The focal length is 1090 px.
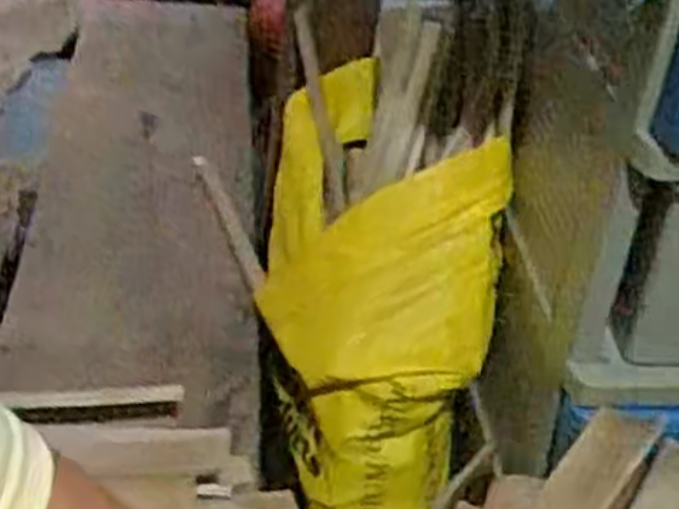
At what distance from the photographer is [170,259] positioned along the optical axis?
1265 millimetres

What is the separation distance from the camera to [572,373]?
89.3 centimetres

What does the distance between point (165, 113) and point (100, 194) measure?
0.504ft

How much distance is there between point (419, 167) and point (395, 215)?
0.183 feet

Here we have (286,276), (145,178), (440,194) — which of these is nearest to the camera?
(440,194)

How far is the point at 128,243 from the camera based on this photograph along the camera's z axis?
1.303 m

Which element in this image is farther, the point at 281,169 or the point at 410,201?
the point at 281,169

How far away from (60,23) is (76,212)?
44.6cm

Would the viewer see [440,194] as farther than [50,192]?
No

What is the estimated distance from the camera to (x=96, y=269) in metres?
1.272

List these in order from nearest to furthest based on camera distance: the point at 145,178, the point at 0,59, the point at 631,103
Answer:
the point at 631,103 < the point at 145,178 < the point at 0,59

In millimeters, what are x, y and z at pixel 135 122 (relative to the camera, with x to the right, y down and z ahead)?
(-268, -174, 1450)

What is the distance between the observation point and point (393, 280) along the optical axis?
1.016m

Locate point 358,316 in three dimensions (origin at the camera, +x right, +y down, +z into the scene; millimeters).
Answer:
(18, 59, 1035)

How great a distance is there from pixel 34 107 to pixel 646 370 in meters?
0.959

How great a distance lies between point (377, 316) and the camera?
101.8 centimetres

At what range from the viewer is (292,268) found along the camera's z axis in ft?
3.646

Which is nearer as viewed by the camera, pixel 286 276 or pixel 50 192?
pixel 286 276

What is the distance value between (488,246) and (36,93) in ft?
2.563

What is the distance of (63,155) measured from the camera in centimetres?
143.9

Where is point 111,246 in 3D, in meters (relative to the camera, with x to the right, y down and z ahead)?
(-0.270, -0.009, 1.301)

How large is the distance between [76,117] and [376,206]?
0.602 metres

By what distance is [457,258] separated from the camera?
0.981 meters
